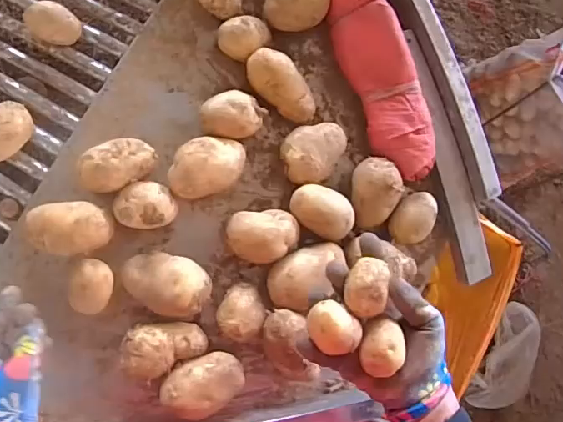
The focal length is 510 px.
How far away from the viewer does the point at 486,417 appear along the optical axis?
4.683 feet

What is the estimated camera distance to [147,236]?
530mm

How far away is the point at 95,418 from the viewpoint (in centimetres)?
50.8

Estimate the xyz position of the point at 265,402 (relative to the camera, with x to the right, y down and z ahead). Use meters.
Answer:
(-0.008, 0.210, 0.546)

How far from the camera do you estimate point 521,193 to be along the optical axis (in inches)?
59.83

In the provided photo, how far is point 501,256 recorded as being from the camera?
0.743 meters

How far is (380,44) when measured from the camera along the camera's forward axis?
1.782 feet

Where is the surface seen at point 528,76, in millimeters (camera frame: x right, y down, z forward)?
(550, -269, 983)

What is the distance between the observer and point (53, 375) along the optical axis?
0.503 m

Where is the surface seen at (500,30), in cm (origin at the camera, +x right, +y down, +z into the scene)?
(81.5, -59.8, 161.3)

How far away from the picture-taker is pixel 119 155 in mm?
480

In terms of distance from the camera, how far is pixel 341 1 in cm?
55.1
